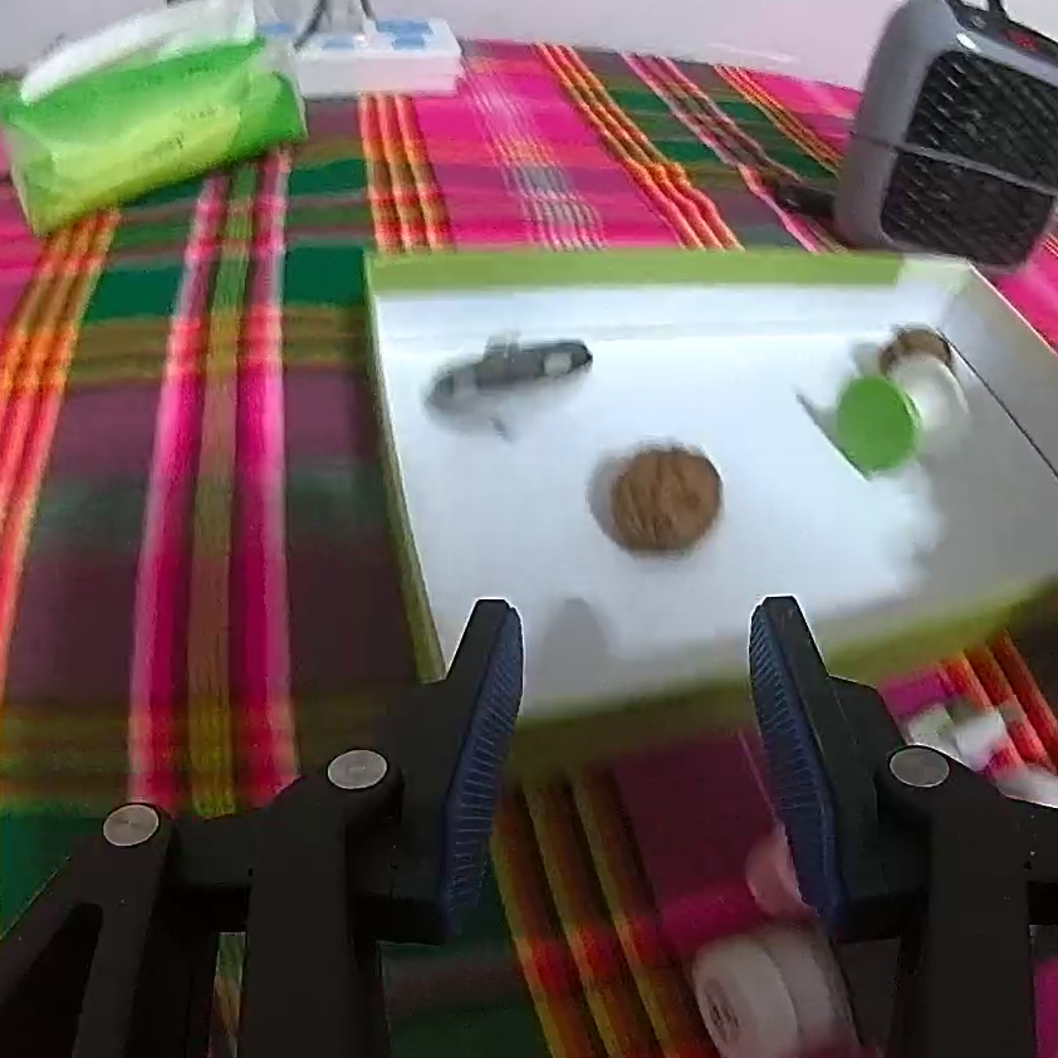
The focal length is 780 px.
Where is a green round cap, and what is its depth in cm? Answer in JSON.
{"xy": [875, 416], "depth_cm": 23.2}
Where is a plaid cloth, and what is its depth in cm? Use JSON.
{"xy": [44, 547], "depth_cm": 15.6}
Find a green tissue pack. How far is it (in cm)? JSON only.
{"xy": [107, 138], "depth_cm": 25.0}
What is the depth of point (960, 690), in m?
0.190
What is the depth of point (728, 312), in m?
0.274
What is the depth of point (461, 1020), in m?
0.111
